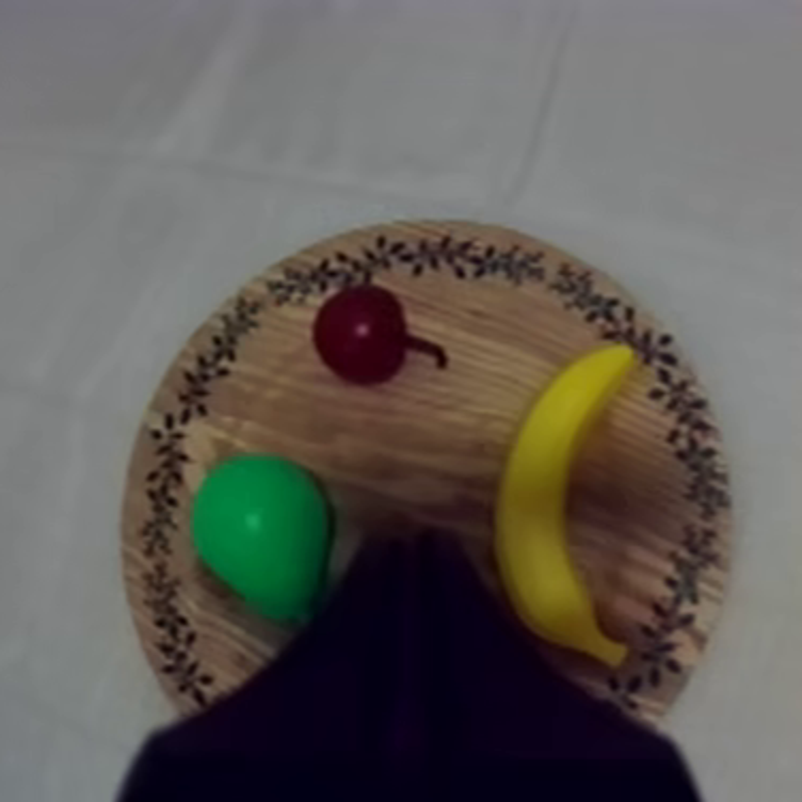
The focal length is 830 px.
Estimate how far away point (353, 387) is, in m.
0.423
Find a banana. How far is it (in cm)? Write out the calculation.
Position in the image: (547, 594)
Edges: (559, 645), (567, 368)
Apparent span = sqrt((567 - 559)^2 + (645 - 368)^2) = 277 px
True span ≈ 12.5 cm
Depth = focal length * true span / apparent span = 830 * 12.5 / 277 = 37.5 cm
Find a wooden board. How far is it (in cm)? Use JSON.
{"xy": [404, 440], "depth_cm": 41.1}
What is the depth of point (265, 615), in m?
0.392
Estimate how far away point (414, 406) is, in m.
0.415
